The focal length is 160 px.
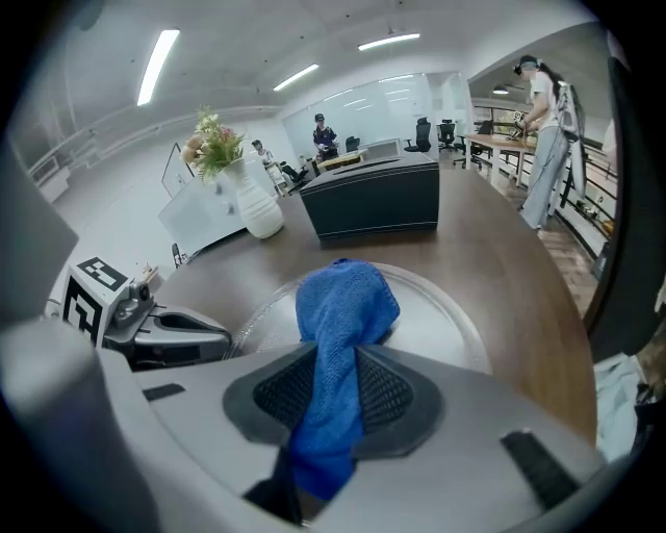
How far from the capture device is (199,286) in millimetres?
340

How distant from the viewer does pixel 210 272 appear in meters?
0.381

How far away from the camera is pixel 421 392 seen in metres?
0.046

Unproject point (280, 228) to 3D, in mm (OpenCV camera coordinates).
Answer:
(-151, -102, 411)

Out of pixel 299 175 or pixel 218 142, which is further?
pixel 299 175

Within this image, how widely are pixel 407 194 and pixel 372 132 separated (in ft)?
15.780

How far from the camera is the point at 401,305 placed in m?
0.138

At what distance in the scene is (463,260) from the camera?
15.6 centimetres

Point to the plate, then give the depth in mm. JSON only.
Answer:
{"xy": [446, 323], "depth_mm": 110}

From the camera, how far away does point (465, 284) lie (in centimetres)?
13.6

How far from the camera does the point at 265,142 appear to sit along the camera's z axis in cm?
379.7

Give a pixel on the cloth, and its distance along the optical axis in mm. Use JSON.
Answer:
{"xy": [344, 303], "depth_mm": 108}

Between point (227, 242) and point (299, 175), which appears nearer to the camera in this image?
point (227, 242)

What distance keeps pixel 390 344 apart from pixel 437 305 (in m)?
0.054

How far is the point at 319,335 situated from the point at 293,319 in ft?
0.258

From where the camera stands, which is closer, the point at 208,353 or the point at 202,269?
the point at 208,353

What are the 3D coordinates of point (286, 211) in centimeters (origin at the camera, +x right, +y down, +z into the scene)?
(-17.2, -18.9, 52.2)

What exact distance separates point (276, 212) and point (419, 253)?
349 mm

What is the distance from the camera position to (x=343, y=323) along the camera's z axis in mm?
100
